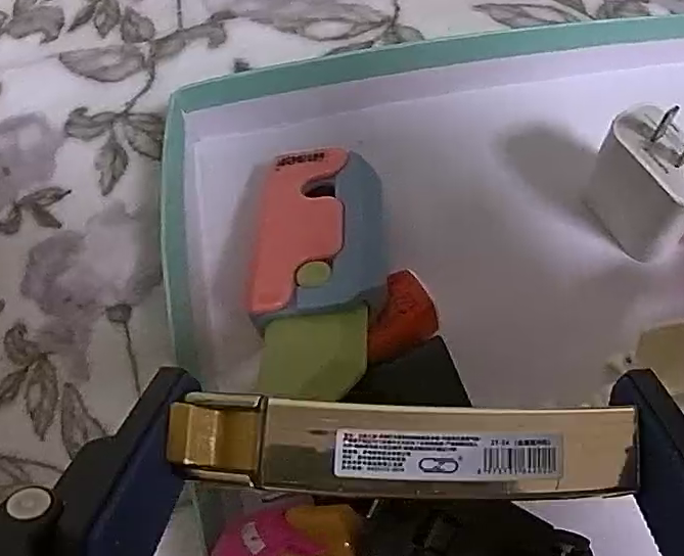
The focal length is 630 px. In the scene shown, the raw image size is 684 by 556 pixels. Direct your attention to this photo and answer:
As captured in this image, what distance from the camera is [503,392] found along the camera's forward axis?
7.97 inches

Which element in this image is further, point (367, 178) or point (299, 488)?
point (367, 178)

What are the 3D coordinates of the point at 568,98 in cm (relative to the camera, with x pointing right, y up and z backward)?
(9.8, 7.7, -25.1)

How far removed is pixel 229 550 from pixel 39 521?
84 mm

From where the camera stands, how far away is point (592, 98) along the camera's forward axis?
0.823 ft

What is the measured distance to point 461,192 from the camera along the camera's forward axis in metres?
0.23

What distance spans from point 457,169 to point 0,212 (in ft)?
0.64

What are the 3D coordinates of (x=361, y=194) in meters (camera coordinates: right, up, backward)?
(0.006, 0.027, -0.205)

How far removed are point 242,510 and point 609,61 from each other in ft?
0.78

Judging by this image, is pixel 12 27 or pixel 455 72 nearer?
pixel 455 72

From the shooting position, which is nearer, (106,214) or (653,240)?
(653,240)

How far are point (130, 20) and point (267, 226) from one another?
165 mm

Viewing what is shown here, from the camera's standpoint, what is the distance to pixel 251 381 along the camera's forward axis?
0.21 m

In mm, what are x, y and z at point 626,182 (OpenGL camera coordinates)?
(99, 32, -201)

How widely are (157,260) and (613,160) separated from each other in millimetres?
170

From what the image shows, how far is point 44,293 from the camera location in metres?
0.23

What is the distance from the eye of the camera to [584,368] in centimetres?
20.4

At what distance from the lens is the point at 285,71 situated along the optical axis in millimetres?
230

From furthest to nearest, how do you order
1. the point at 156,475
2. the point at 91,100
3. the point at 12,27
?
1. the point at 12,27
2. the point at 91,100
3. the point at 156,475

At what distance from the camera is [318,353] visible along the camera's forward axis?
17.0 centimetres

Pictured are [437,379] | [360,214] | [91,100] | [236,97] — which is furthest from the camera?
[91,100]

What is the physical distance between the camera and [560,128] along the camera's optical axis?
245mm

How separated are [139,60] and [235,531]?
21.3cm
